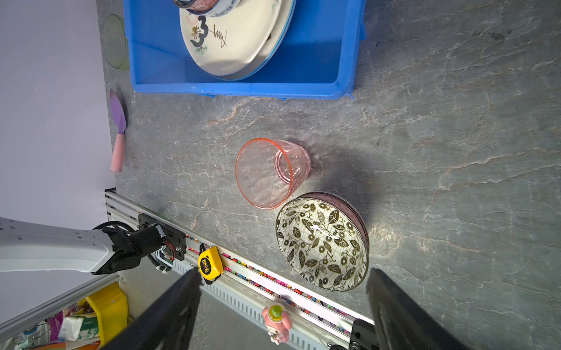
Looking at the image, the pink cup at 270,173 is positioned relative to the leaf-print bowl at 321,242 in this vertical direction: up.
On the horizontal axis of the image, the gripper is positioned relative to the pink cup at 270,173 on the right.
The gripper is, relative to the leaf-print bowl at 321,242 in this image, on the left.
